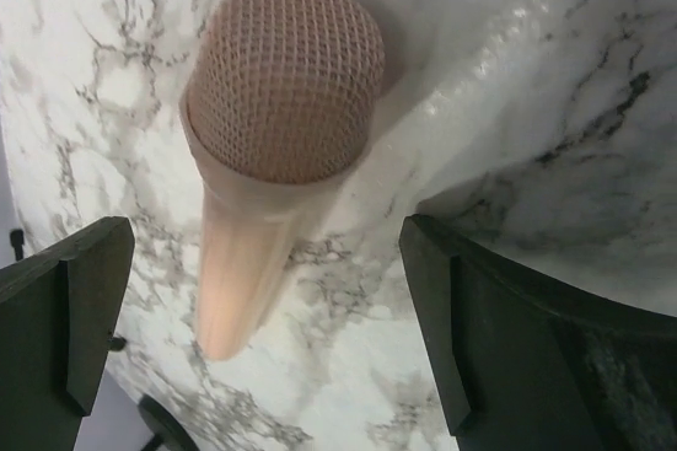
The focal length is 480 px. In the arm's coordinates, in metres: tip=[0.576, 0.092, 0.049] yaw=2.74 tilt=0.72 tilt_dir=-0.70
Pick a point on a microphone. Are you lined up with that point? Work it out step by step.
Microphone: pixel (279, 97)
Spot straight below the gripper: (267, 226)
Offset right in the image ≈ 0.017 m
Offset up in the image ≈ 0.057 m
Image right, in the arm's axes = (cos(yaw), sin(yaw)) = (cos(2.74), sin(2.74)) = (-0.920, 0.391)
Image up, in the arm's axes = (-sin(yaw), cos(yaw)) = (-0.391, -0.920)
Move = offset right × image right + offset up × image up = 0.017 × (-0.920, 0.391) + 0.057 × (-0.391, -0.920) = (-0.038, -0.046) m
Target = tip + move = (0.576, 0.092) + (-0.038, -0.046) = (0.538, 0.046) m
Length of the move = √((-0.038)² + (-0.046)²) = 0.060 m
Lined up (within 0.02 m)? 0.060 ≥ 0.02, so no
